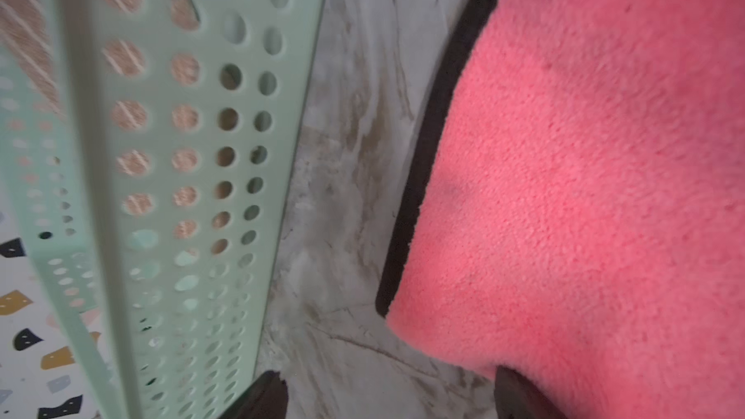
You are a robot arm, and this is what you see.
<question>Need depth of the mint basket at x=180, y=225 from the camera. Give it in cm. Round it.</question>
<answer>11 cm</answer>
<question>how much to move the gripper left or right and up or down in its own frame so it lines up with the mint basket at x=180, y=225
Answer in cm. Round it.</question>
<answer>8 cm to the left, 4 cm up</answer>
